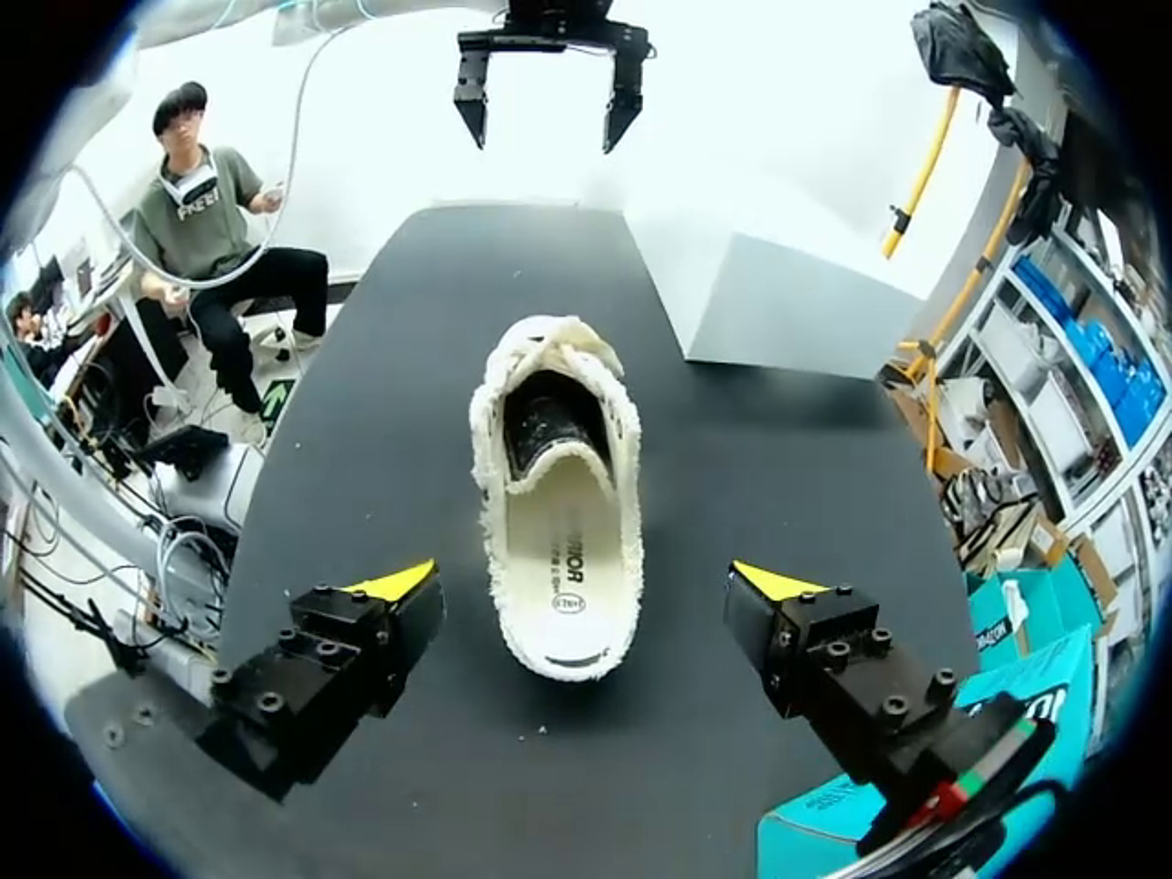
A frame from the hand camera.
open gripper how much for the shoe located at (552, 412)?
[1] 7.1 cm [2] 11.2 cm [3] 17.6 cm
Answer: 1
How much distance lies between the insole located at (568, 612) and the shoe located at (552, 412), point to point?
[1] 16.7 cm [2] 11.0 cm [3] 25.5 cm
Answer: 2
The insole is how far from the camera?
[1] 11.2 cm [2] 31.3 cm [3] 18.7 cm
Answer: 3
